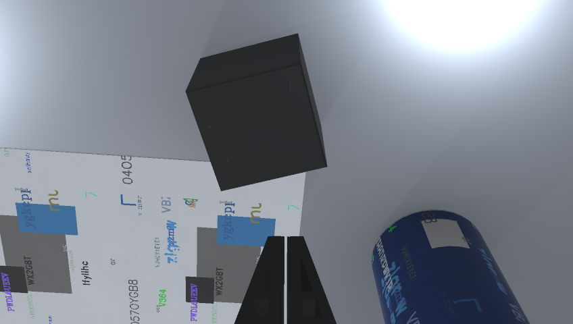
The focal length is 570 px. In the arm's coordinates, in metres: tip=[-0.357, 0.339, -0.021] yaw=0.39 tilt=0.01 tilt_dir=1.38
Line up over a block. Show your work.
Block: at (257, 113)
Spot straight below the gripper: (284, 131)
Error right in the picture ≈ -0.009 m
Error up in the picture ≈ 0.007 m
Picture right, in the arm's axes = (cos(yaw), sin(yaw)) = (cos(0.39), sin(0.39)) = (0.925, 0.380)
Picture up, in the arm's axes = (-sin(yaw), cos(yaw)) = (-0.380, 0.925)
Move = error right × picture right + error up × picture up = -0.009 × (0.925, 0.380) + 0.007 × (-0.380, 0.925) = (-0.011, 0.003) m
Target = tip + move = (-0.357, 0.339) + (-0.011, 0.003) = (-0.368, 0.342) m
Distance to move = √((-0.011)² + 0.003²) = 0.011 m
Lined up before the move (within 0.02 m)? 0.011 < 0.02, so yes
